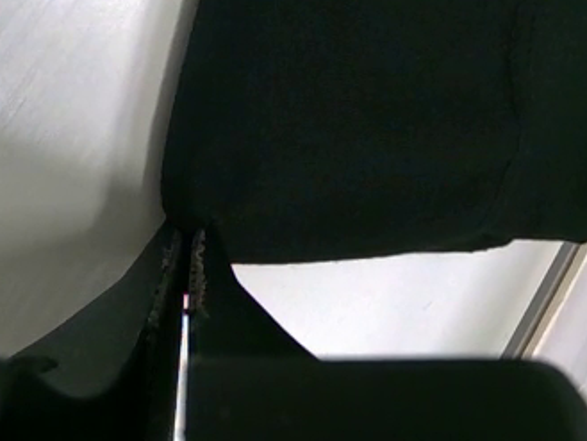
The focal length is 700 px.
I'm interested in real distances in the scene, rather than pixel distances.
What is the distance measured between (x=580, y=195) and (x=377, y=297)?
0.344 ft

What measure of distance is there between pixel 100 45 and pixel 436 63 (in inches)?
3.84

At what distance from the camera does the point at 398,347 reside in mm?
255

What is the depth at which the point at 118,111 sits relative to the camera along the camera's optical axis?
0.125 meters

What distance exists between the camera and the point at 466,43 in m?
0.191

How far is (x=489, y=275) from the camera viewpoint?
0.299 metres

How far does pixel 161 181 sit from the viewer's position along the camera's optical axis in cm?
13.9

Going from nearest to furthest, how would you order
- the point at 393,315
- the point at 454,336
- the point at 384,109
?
the point at 384,109
the point at 393,315
the point at 454,336

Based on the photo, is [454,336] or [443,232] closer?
[443,232]

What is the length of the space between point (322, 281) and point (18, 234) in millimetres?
96

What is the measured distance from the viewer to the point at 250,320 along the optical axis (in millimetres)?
92

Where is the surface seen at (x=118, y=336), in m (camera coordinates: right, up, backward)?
(-0.021, -0.014, -0.085)

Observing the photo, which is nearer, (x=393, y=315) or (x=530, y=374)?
(x=530, y=374)

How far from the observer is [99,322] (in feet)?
0.294

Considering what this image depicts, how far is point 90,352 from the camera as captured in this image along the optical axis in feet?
0.259

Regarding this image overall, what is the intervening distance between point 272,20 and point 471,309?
0.631 ft

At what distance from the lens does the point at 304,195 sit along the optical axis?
0.162 meters

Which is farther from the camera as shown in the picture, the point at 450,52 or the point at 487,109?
the point at 487,109

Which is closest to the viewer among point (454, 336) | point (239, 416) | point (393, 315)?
point (239, 416)

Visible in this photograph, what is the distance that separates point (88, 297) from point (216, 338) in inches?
2.40

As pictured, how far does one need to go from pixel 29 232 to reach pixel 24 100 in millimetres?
25

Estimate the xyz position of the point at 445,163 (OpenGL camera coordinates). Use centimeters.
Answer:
(4.1, 1.6, -19.8)

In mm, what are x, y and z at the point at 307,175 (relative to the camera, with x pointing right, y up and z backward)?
(3, 10, -160)
